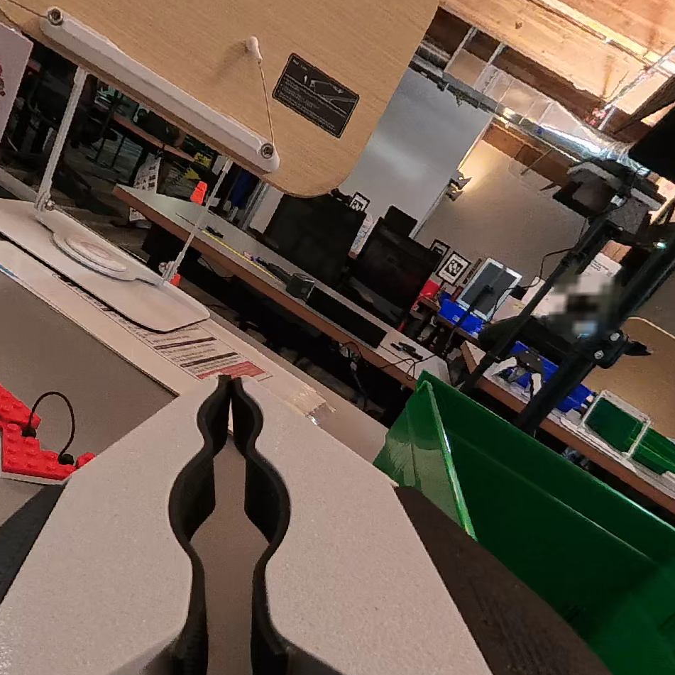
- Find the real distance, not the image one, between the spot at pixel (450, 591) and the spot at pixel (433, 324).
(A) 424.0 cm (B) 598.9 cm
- (A) 424.0 cm
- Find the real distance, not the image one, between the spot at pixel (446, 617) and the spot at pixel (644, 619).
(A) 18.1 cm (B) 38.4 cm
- (B) 38.4 cm
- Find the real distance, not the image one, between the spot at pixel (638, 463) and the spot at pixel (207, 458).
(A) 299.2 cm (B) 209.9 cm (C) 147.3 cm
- (B) 209.9 cm
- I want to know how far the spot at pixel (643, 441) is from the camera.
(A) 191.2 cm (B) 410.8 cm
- (A) 191.2 cm
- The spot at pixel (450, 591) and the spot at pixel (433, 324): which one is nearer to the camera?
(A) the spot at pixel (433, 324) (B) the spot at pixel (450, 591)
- (B) the spot at pixel (450, 591)
